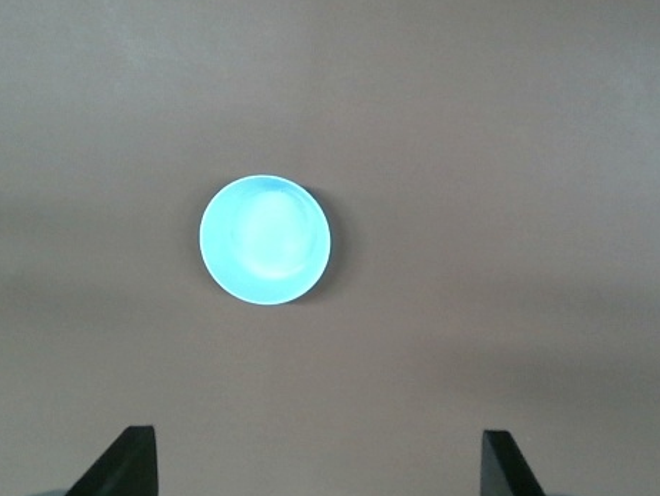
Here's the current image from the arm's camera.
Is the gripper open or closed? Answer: The gripper is open, with its two fingers wide apart.
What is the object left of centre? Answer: It is a round, light blue bowl seen from above.
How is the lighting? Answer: The lighting is somewhat dim and uneven, with soft shadows on the surface.
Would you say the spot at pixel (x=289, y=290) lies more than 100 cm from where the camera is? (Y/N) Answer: N
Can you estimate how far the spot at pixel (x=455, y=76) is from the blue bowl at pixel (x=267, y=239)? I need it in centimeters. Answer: My estimate is 23.5 cm.
